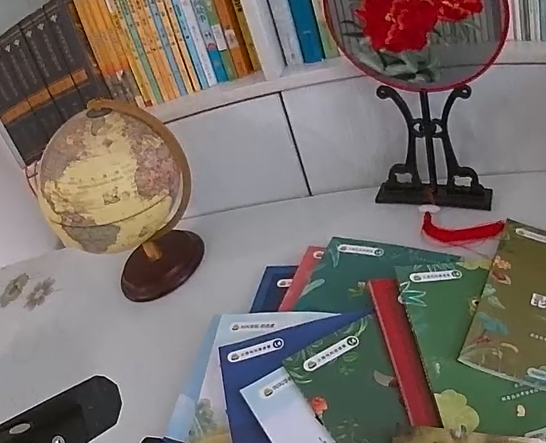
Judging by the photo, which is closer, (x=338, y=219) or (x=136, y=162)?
(x=136, y=162)

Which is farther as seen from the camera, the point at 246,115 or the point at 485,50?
the point at 246,115

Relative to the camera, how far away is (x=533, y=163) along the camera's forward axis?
55.5 cm

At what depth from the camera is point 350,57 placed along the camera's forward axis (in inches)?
19.89

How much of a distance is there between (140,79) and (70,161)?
228 mm

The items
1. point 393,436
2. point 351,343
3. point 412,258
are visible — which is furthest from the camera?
point 412,258

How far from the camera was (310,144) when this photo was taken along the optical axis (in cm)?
61.8

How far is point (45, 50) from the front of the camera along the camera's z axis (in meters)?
0.583

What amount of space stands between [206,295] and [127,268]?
0.526 feet

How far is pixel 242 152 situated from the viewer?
0.643 m

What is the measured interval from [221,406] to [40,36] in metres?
0.592

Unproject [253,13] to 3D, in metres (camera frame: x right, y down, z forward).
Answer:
(-0.034, -0.261, 0.507)

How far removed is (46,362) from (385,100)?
0.602 m

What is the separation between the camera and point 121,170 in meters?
0.477

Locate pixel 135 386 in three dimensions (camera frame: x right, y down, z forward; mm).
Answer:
(-169, 185, 479)

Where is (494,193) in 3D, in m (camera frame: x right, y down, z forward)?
(0.296, -0.049, 0.547)

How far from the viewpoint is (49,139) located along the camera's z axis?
0.686 m

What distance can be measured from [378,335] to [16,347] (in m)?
0.598

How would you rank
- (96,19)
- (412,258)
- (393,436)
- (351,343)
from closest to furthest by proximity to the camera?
(393,436)
(351,343)
(412,258)
(96,19)

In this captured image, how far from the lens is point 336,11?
0.474m

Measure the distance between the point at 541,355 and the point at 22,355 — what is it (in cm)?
71.9

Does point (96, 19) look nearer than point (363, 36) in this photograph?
No

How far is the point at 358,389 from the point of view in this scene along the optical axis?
13.79 inches
